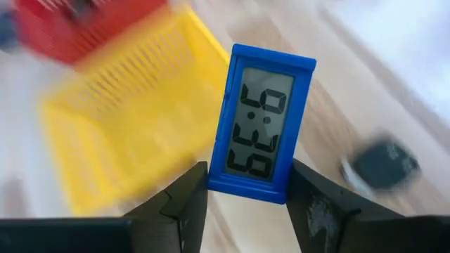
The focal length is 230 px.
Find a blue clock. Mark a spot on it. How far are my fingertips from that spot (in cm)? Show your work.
Where the fingertips would meet: pixel (247, 168), depth ≈ 11.0 cm
Blue clock: pixel (264, 133), depth ≈ 9.8 cm
Ahead = object depth - fingertip depth = 9.8 - 11.0 = -1.2 cm
Right of the fingertips ≈ 0.6 cm
Down from the fingertips ≈ -1.7 cm
Distance = √(ahead² + right² + down²) = √((-1.2)² + 0.6² + (-1.7)²) = 2.2 cm
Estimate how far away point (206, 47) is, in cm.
20.4
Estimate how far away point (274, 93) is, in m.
0.096
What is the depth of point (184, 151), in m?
0.162
